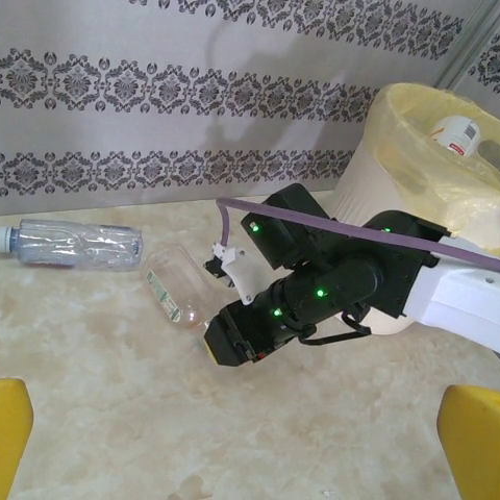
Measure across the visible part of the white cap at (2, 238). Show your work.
Real size ≈ 3.2 cm
Opposite edges: (1, 252), (3, 226)
Size in pixels = √((3 − 1)² + (252 − 226)²) = 26 px
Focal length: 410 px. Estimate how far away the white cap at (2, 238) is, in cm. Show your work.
Depth = focal length × real size ÷ size in pixels = 410 × 3.2 ÷ 26 = 50.5 cm
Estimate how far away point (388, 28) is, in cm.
62.8
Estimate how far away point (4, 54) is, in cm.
43.1
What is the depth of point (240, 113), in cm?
63.0
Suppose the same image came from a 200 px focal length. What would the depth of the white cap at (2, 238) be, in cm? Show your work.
Depth = focal length × real size ÷ size in pixels = 200 × 3.2 ÷ 26 = 24.6 cm
